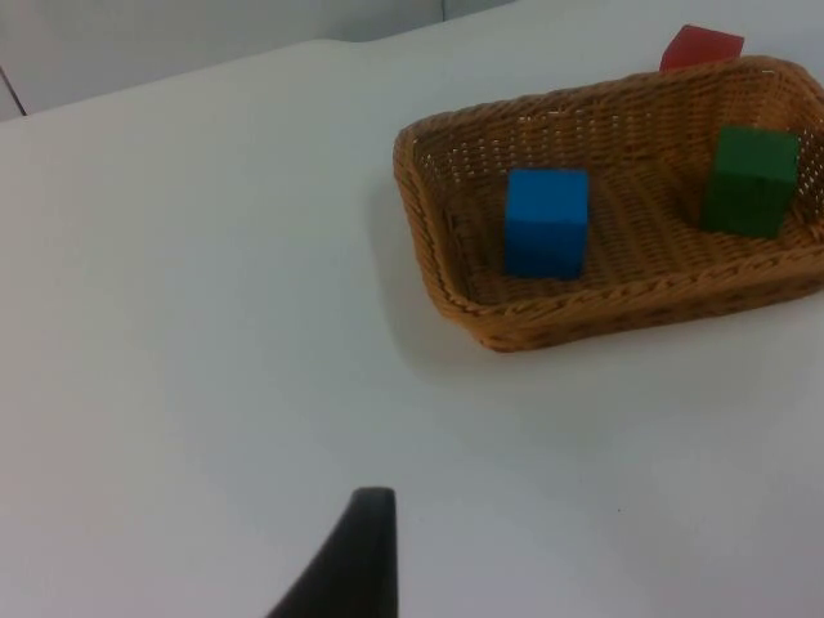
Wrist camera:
> If you stuck a marker halfway between the red cube at (697, 45) and the blue cube at (547, 213), which side of the marker would the blue cube at (547, 213) be on, right or left?
a) right
b) left
b
> Taking the top-left corner as the origin, which would have the minimum y pixel coordinate, the green cube at (753, 177) or the red cube at (697, 45)?
a) the red cube
b) the green cube
a
> With y measured downward from the top of the image, whose center has the lower y number, the blue cube at (547, 213) or the red cube at (697, 45)?
a) the red cube
b) the blue cube
a
> If this photo were flipped horizontally, left to right, would the blue cube at (547, 213) be on the left or right side of the red cube at (697, 45)?
a) left
b) right
b
